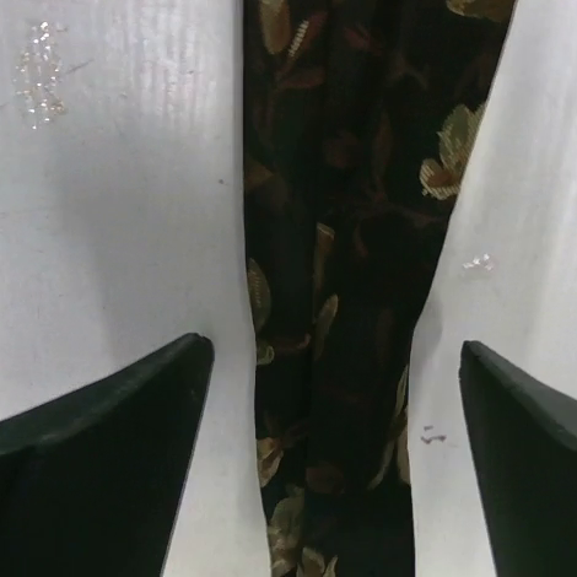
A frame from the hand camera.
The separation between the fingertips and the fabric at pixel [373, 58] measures 3.0 inches.
